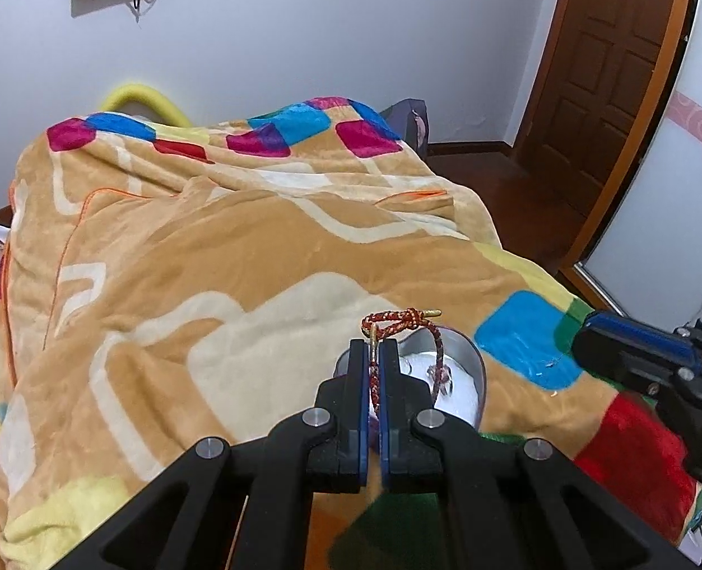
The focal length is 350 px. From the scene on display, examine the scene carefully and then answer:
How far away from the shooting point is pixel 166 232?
0.29 metres

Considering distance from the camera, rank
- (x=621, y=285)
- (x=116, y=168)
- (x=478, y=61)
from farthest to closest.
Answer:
(x=478, y=61), (x=621, y=285), (x=116, y=168)

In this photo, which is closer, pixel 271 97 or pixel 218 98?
pixel 218 98

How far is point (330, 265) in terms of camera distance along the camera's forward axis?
30.1 centimetres

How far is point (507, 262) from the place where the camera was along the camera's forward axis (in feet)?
1.13

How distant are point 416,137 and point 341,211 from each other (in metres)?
1.13

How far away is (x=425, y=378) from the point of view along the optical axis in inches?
8.75

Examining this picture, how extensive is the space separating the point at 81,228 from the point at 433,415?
471 mm

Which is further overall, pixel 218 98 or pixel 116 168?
pixel 218 98

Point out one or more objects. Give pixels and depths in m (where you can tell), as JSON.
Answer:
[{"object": "red-and-gold cord bracelet", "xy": [400, 319]}, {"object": "blanket", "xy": [218, 261], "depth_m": 0.279}]

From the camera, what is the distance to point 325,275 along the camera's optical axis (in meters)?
0.29

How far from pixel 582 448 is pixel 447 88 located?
5.781ft

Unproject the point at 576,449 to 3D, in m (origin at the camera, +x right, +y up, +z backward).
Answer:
(0.158, -0.122, -0.187)

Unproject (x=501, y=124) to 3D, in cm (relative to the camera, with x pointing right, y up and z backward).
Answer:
(93.8, 100.7, -184.5)

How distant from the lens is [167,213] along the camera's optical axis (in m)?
0.34

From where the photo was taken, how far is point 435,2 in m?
1.12

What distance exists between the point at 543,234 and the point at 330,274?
1.48 metres

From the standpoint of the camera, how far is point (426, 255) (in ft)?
1.11
